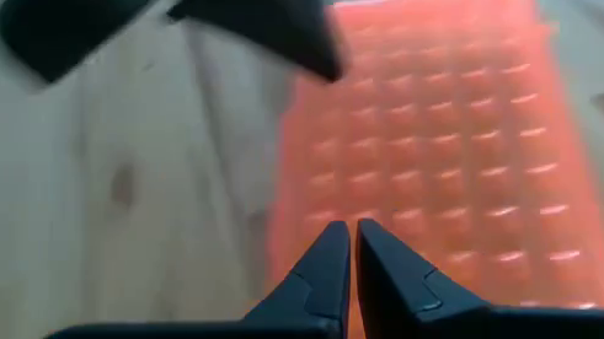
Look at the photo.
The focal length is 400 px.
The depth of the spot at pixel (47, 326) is 22.5 centimeters.
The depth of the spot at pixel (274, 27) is 16.3 centimeters.
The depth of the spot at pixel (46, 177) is 28.2 centimeters.
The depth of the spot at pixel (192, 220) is 24.0 centimeters.
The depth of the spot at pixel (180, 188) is 25.3 centimeters.
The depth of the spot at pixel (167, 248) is 23.3 centimeters.
